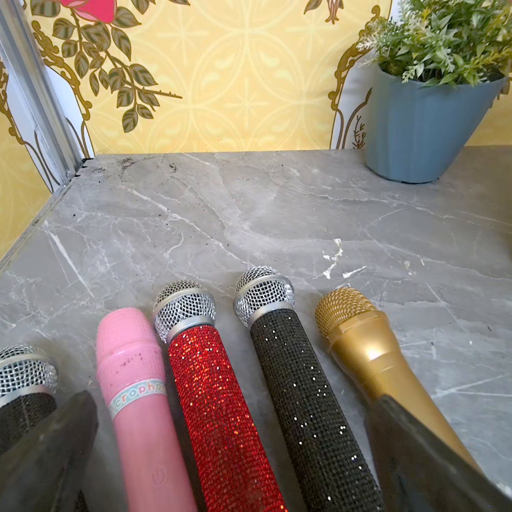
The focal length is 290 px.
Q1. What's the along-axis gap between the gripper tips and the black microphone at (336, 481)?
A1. Roughly 1.7 cm ahead of the tips.

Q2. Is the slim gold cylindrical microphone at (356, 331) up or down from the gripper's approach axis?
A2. You'd move down.

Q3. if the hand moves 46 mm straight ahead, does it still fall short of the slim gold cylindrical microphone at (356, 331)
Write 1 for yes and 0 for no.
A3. 1

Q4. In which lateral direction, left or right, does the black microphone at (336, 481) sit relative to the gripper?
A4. Confirmed: right.

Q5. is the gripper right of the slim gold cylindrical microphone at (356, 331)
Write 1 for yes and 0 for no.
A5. 0

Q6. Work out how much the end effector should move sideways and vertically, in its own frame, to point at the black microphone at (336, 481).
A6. You'd move 5.5 cm to the right and 7.5 cm down.

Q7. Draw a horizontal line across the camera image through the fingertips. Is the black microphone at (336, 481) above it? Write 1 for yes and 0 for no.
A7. 0.

